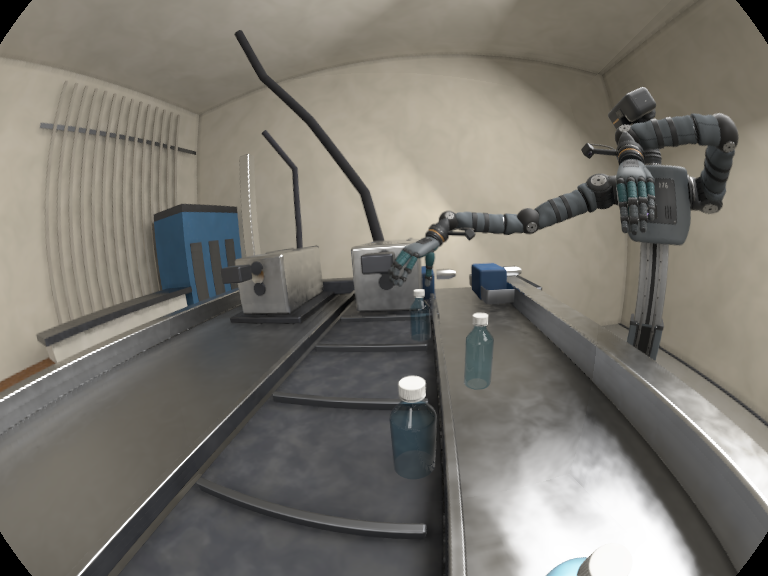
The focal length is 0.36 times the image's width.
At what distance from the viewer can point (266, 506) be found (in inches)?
9.50

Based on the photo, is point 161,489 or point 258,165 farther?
point 258,165

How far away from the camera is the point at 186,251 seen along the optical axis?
6.770 ft

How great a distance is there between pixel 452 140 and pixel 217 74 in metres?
2.693

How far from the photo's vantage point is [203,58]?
1.596 metres

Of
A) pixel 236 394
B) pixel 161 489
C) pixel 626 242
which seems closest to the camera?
pixel 161 489

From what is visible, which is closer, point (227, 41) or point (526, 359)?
point (526, 359)

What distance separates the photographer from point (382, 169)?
102.27 inches

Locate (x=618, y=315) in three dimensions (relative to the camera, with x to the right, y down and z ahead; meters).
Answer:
(2.920, 0.342, 2.527)

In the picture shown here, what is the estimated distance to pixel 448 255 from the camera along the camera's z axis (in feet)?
8.840

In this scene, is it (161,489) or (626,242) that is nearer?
(161,489)

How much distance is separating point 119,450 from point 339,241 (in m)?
2.651

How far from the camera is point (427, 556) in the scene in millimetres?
189

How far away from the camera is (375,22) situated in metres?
1.657

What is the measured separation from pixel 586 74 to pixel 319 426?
4.138m

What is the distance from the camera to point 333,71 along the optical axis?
2.402 m

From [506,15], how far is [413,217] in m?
2.299

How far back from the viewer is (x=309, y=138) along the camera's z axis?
261.4cm

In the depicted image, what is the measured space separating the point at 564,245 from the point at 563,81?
78.50 inches

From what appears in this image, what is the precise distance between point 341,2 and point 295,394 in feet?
8.782

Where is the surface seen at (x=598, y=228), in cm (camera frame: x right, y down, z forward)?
(241.5, -67.0, 237.8)

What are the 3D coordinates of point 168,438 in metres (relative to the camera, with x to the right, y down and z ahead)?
(-0.429, 0.299, 0.367)

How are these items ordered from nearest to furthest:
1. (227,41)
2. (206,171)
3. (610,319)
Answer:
(227,41), (610,319), (206,171)
